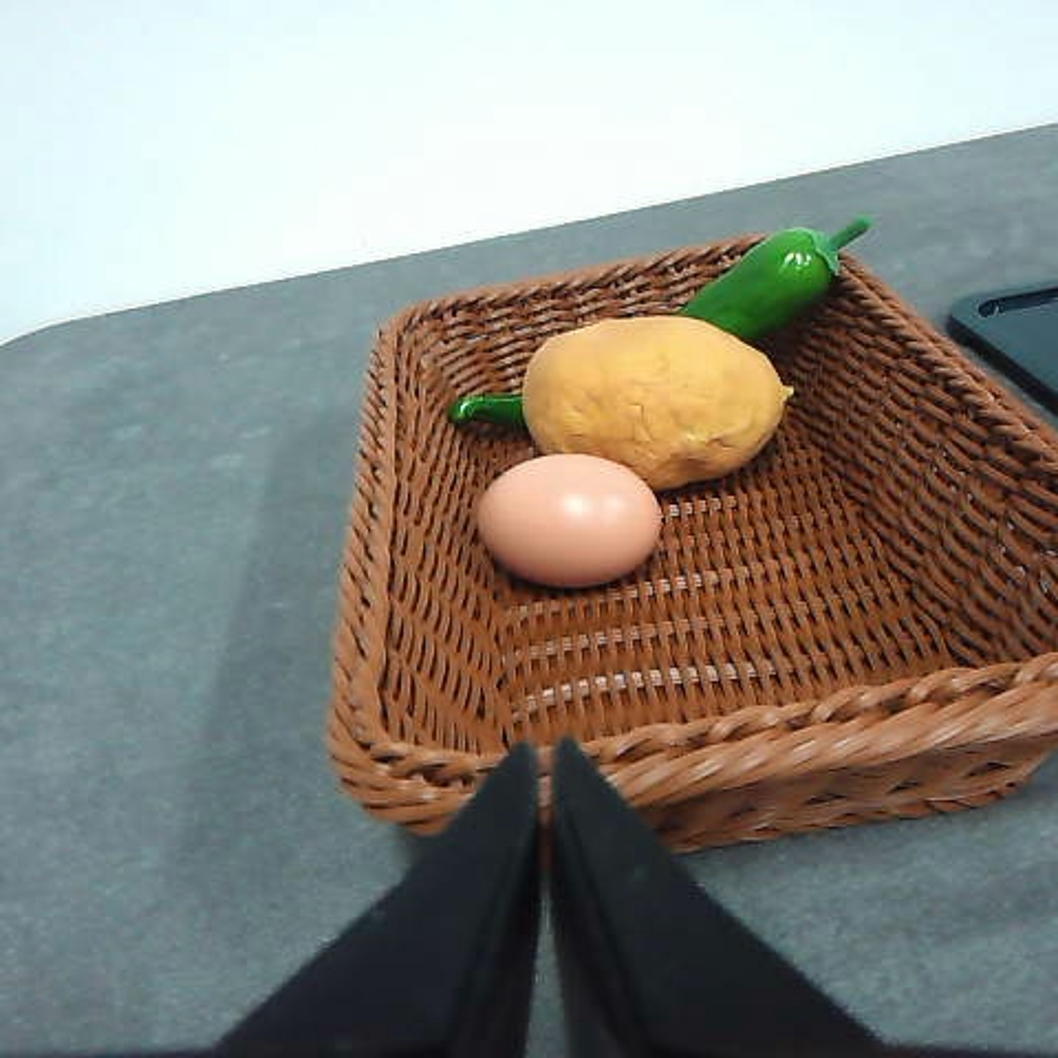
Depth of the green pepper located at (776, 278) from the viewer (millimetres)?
386

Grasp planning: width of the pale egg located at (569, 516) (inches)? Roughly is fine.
2

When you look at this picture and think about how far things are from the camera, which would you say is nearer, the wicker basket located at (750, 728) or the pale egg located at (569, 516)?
wicker basket

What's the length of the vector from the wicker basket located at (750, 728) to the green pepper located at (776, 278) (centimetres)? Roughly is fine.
23

